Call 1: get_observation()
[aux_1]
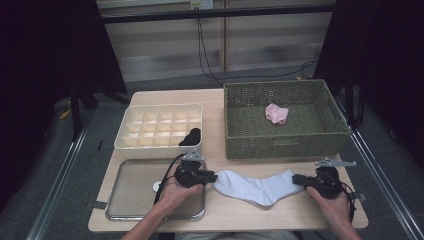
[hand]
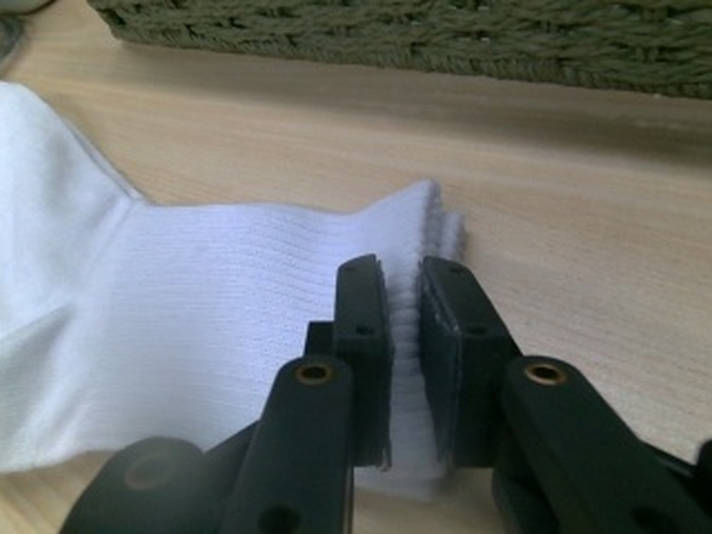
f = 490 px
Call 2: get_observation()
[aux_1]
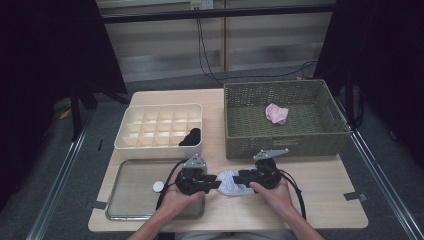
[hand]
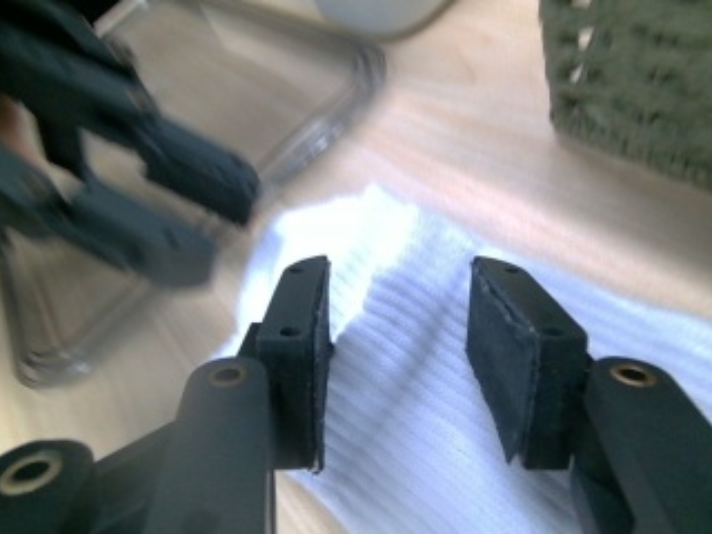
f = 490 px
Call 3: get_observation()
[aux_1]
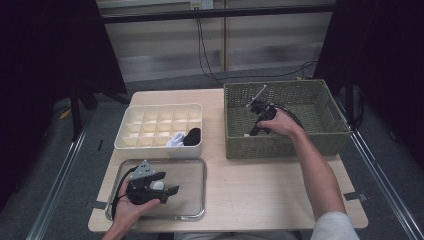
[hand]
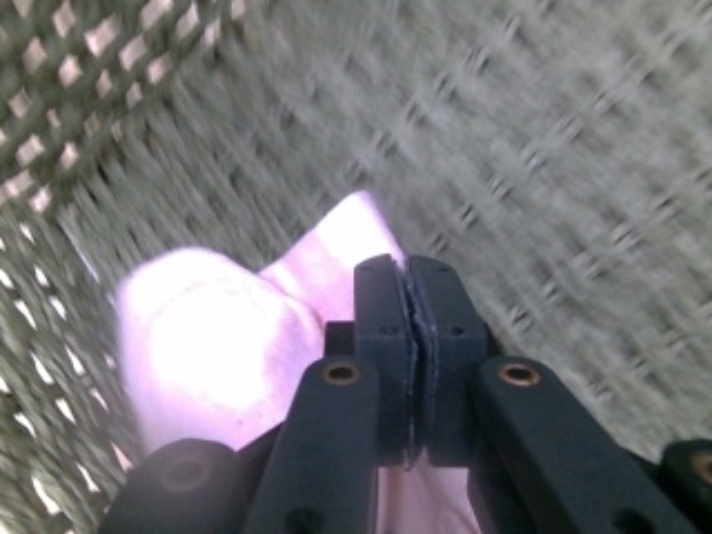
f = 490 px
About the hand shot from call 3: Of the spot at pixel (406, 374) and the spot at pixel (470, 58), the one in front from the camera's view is the spot at pixel (406, 374).
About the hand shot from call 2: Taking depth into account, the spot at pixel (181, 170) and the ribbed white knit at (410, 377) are 90 mm apart.
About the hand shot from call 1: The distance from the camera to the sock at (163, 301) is 134 mm.
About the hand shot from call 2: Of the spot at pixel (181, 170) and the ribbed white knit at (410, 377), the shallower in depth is the ribbed white knit at (410, 377).
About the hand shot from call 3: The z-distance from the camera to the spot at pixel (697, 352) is 109 mm.
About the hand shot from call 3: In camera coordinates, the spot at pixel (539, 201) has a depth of 118 mm.
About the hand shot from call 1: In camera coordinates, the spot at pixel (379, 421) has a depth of 75 mm.
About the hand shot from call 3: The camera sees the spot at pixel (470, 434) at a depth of 78 mm.
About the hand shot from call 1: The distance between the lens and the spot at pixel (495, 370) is 72 mm.
